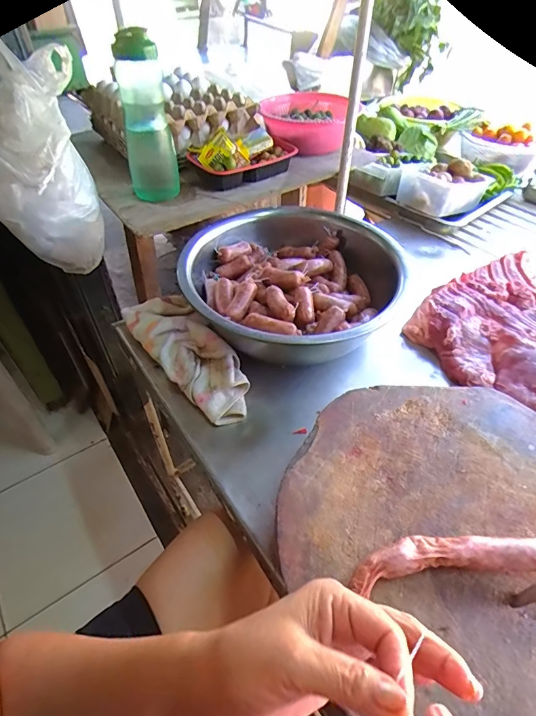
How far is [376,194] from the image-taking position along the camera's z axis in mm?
1026

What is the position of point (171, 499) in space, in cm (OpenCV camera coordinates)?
(-29.4, 43.3, 127.5)

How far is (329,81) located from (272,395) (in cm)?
112.6

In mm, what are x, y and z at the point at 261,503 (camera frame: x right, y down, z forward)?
(-8, 184, 531)

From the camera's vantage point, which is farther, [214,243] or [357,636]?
[214,243]

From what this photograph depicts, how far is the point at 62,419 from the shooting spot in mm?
1389

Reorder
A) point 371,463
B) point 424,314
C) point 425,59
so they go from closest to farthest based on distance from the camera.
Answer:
point 371,463
point 424,314
point 425,59

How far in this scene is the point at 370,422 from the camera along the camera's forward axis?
0.503 m

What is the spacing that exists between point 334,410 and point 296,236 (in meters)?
0.473

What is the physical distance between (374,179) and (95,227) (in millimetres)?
658

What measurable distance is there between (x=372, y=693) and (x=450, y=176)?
3.603ft

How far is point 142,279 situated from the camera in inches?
40.42

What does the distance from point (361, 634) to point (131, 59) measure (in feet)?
2.560

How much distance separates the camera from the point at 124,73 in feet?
2.110

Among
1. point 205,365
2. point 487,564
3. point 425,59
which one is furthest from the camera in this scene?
point 425,59

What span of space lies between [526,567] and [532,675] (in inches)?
3.16

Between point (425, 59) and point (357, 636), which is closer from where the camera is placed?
point (357, 636)

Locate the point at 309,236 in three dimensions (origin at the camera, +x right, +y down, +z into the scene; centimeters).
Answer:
(8.6, -25.5, 87.2)

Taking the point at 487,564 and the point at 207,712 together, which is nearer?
the point at 207,712

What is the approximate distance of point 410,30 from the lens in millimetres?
1258

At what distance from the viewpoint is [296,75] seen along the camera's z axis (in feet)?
4.040

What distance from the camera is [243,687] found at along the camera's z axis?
8.84 inches

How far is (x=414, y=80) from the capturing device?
1.358 m
